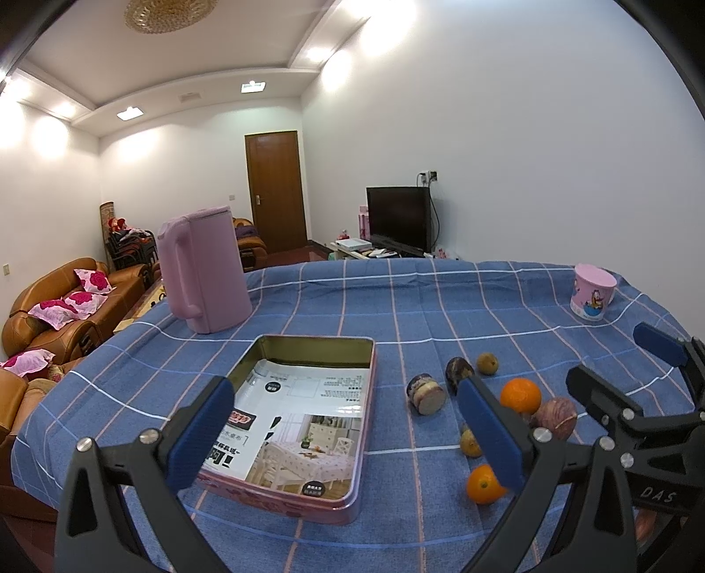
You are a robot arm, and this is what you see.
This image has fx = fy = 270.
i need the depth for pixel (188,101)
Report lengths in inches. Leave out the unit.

106.2

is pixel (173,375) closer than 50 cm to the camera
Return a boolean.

True

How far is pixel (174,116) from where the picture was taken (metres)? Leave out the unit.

2.884

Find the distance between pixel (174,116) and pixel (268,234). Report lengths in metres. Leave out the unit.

2.723

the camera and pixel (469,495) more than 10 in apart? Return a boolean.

False

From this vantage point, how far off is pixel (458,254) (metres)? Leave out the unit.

1.625

